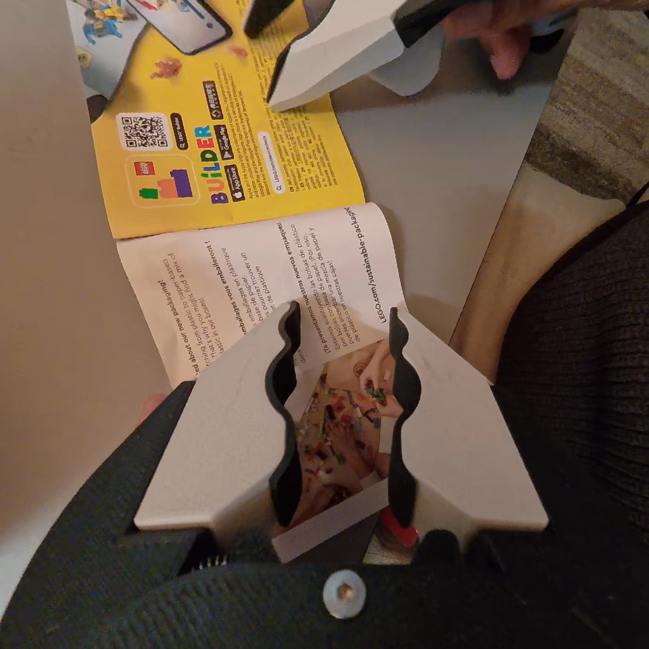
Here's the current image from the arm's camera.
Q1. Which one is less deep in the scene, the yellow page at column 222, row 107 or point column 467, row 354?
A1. The yellow page at column 222, row 107.

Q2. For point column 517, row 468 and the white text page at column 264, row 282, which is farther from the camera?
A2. The white text page at column 264, row 282.

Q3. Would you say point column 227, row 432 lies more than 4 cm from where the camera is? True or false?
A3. True.

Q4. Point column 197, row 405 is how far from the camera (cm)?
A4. Around 8.8 cm.

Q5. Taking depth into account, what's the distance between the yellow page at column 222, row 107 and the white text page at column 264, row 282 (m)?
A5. Around 0.083 m.

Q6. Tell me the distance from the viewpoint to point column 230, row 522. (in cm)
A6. Around 6.3 cm.

